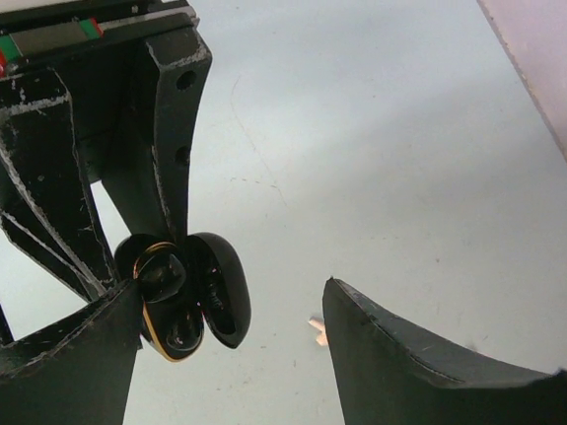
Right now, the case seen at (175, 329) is 0.035 m from the gripper tips.
